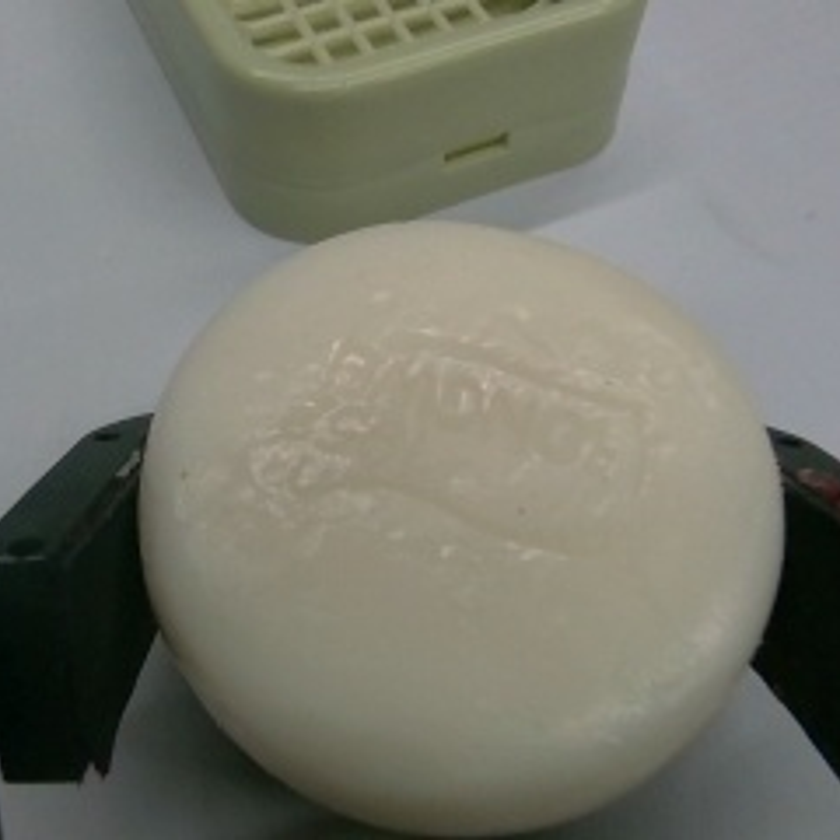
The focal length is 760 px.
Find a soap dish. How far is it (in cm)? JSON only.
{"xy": [390, 89], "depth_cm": 12.2}
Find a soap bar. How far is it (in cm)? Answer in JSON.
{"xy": [460, 526], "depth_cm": 6.7}
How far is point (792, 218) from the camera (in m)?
0.145
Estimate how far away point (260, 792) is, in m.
0.097
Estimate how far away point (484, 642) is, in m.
0.063
